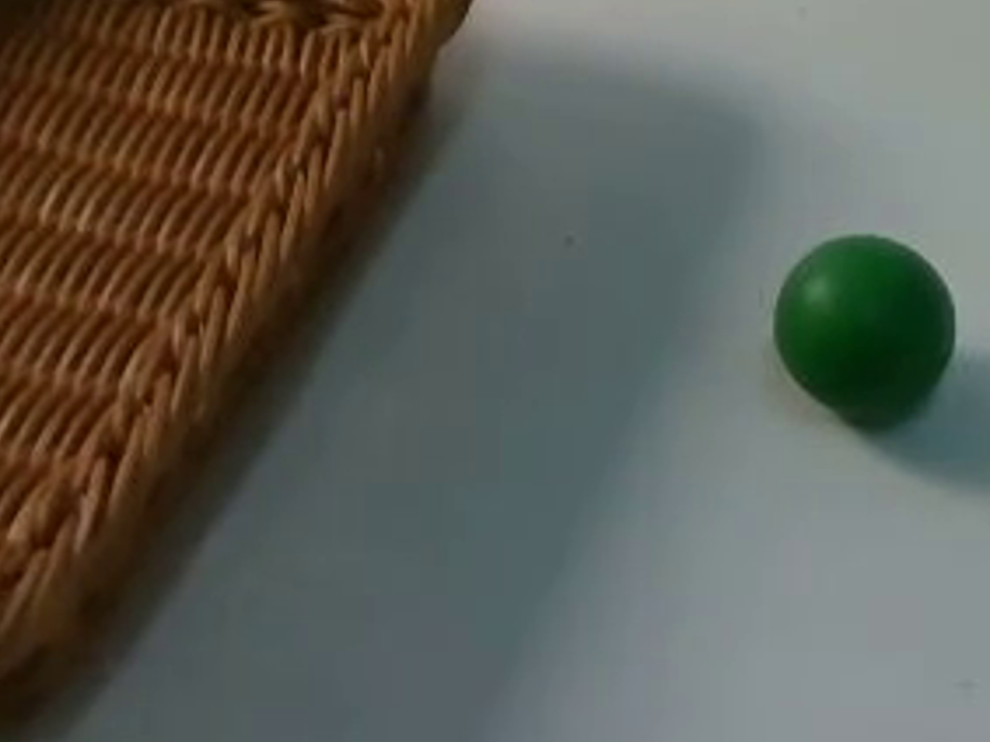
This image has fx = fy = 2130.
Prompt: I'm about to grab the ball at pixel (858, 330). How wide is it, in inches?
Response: 1.7in

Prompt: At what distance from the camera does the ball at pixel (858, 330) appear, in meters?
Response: 0.486m

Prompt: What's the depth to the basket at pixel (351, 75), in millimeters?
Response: 515mm

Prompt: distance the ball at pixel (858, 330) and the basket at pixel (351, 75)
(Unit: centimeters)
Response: 14.0cm

